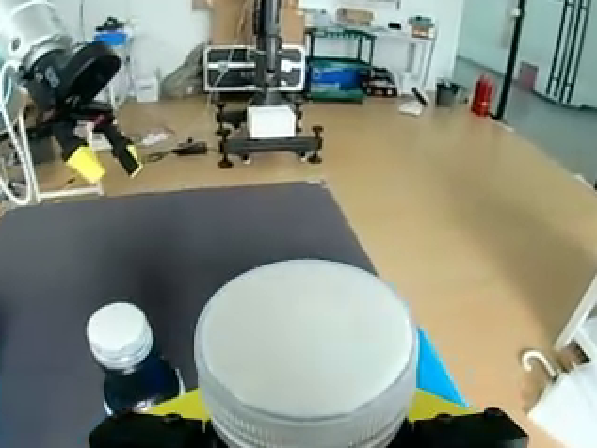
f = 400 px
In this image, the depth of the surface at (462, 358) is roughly 139 centimetres.
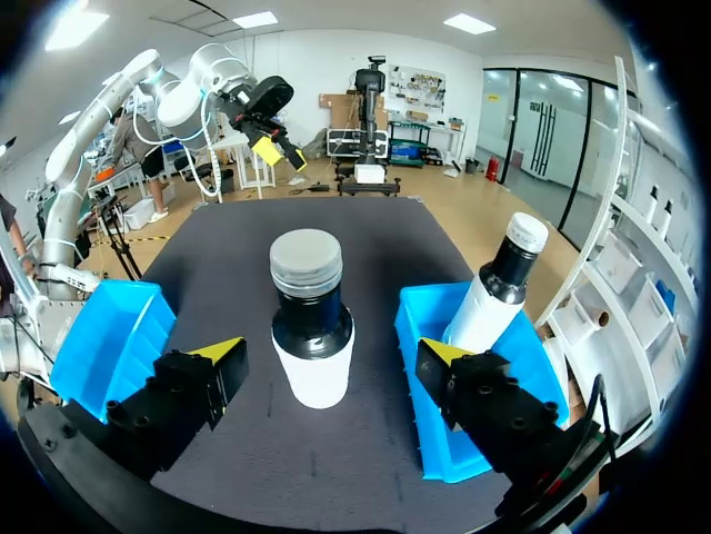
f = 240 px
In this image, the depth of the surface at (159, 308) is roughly 26 centimetres.
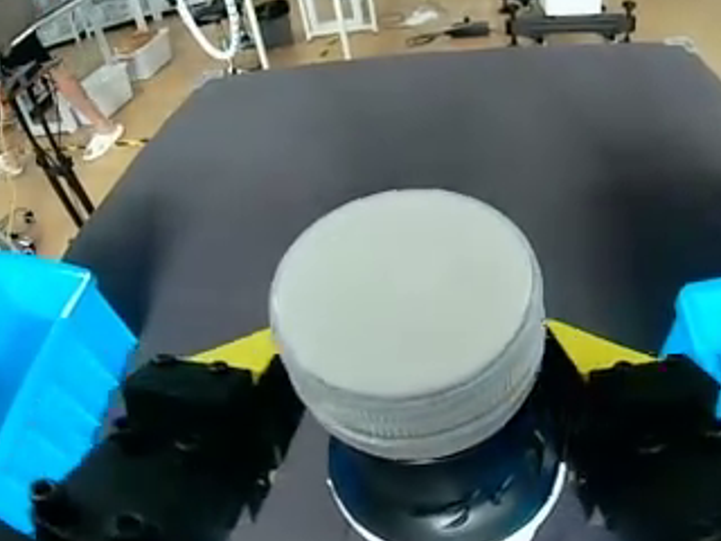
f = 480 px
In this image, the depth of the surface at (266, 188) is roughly 42 centimetres.
